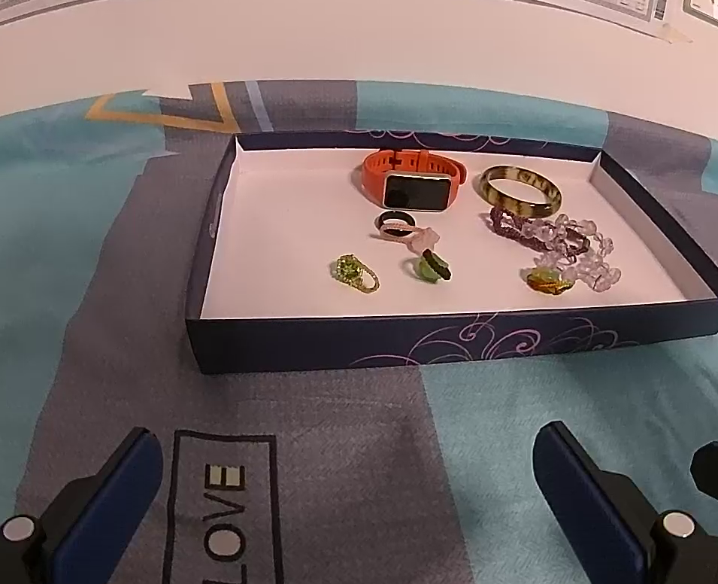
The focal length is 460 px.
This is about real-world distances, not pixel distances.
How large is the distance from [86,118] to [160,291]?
240 millimetres

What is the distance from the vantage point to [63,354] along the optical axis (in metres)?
0.19

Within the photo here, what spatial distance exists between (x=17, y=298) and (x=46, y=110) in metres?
0.24

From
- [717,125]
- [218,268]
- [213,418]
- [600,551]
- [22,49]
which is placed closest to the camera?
[600,551]

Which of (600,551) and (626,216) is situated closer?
(600,551)

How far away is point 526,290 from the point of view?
24.1cm

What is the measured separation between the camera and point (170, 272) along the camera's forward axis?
235 mm

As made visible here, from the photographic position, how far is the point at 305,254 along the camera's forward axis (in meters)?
0.25

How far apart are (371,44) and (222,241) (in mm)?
228

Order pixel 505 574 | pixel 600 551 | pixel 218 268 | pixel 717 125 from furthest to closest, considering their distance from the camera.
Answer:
pixel 717 125 → pixel 218 268 → pixel 505 574 → pixel 600 551

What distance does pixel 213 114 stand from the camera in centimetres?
36.0

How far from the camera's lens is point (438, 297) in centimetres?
23.2

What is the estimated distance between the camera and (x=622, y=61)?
37.1 centimetres

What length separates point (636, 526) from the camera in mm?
63

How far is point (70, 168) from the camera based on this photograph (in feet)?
1.13

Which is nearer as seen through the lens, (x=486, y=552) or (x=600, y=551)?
(x=600, y=551)

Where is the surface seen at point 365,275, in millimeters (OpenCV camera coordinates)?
(3, -8, 240)

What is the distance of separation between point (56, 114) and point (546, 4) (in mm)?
457

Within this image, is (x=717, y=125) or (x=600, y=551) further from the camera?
(x=717, y=125)

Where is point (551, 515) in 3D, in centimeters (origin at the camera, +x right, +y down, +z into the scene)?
(7.3, 8.3, 14.8)

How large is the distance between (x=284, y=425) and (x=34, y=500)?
0.11 meters

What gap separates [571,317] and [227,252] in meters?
0.18

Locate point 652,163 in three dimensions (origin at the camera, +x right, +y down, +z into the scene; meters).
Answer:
(0.324, -0.142, 0.423)
